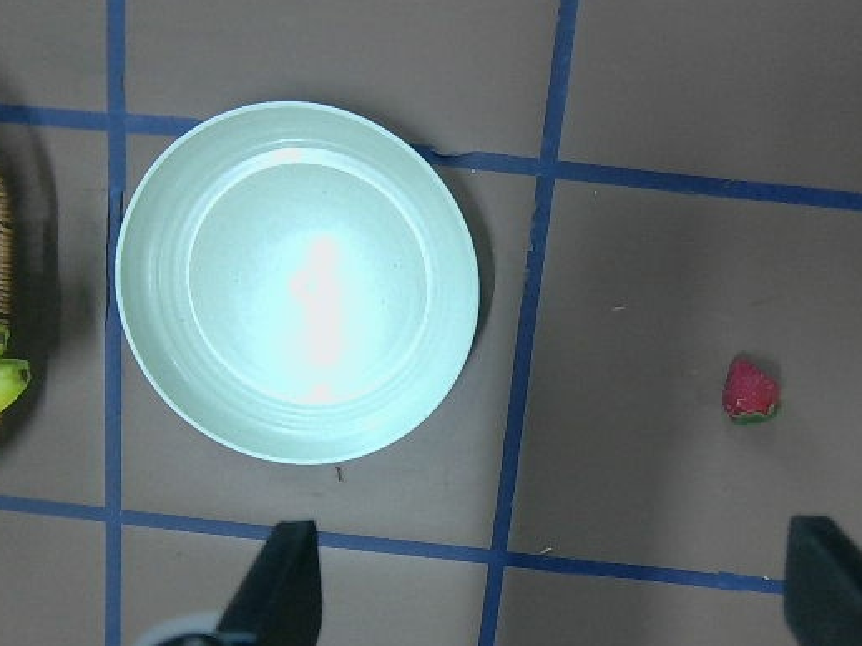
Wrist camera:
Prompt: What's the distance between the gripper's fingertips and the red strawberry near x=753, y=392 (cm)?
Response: 30.1 centimeters.

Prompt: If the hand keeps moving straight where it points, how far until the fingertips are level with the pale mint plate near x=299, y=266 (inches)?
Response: 11.3 inches.

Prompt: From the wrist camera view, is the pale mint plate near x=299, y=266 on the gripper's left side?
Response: Yes.

